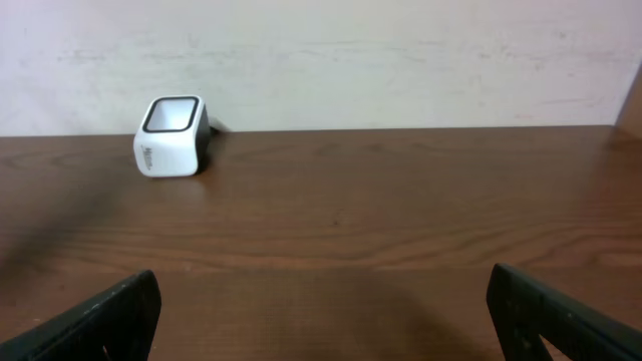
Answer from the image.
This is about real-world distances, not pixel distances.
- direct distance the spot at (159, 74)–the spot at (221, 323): 18.1 inches
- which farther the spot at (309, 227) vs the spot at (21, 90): the spot at (21, 90)
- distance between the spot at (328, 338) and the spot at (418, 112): 17.4 inches
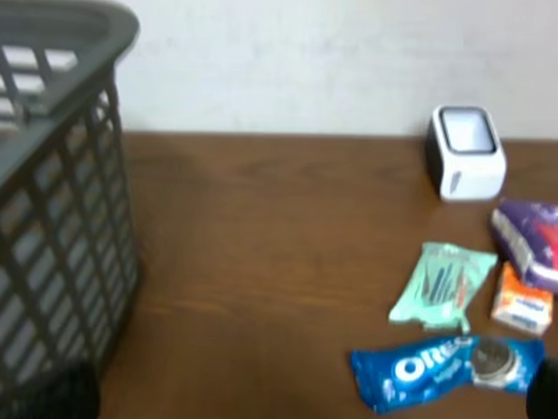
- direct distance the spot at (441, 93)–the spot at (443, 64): 1.8 inches
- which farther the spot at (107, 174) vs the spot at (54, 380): the spot at (107, 174)
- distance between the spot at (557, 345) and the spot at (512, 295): 2.7 inches
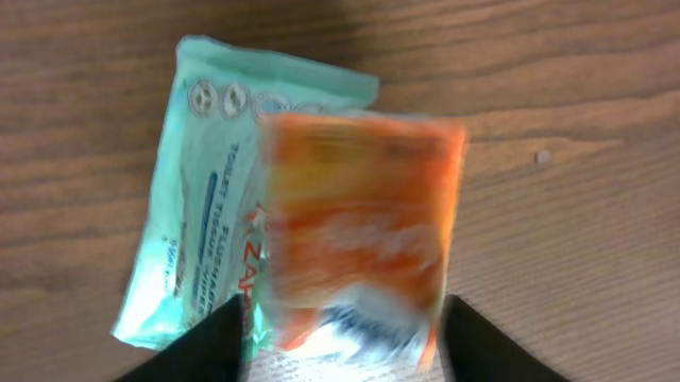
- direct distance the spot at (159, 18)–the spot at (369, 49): 3.6 inches
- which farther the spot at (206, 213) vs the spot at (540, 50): the spot at (540, 50)
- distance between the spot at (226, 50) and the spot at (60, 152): 3.3 inches
